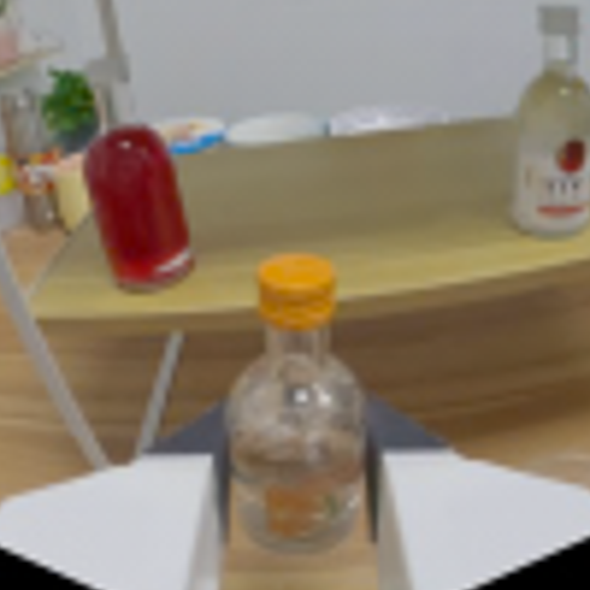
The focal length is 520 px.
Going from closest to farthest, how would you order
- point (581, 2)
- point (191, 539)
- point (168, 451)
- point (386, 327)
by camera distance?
point (191, 539) < point (168, 451) < point (386, 327) < point (581, 2)

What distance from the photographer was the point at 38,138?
0.612m

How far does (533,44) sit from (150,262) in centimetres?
213.6

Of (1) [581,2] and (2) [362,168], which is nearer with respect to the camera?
(2) [362,168]

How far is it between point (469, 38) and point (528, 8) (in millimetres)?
298

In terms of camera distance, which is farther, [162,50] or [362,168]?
[162,50]

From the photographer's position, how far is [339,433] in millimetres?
111

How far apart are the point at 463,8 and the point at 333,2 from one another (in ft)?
1.728

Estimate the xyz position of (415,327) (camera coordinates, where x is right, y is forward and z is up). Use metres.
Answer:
(0.099, 0.421, -0.030)

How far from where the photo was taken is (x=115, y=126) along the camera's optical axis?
0.189 metres

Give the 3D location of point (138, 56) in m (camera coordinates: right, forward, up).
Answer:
(-0.632, 1.826, 0.926)

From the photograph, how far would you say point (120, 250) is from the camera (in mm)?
208

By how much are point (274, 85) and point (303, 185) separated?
1785mm

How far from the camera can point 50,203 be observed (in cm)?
64.1

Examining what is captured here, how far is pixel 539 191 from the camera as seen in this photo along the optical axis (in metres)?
0.198

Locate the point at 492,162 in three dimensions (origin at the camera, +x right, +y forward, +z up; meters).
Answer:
(0.119, 0.285, 0.074)

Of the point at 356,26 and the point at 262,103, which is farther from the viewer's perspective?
the point at 262,103

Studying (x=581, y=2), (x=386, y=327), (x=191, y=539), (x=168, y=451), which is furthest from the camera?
(x=581, y=2)

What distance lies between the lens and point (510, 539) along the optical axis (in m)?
0.069

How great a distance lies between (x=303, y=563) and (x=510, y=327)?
249 mm

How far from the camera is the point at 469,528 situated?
0.074 metres

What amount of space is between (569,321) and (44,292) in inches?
15.02

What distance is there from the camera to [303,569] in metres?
0.261
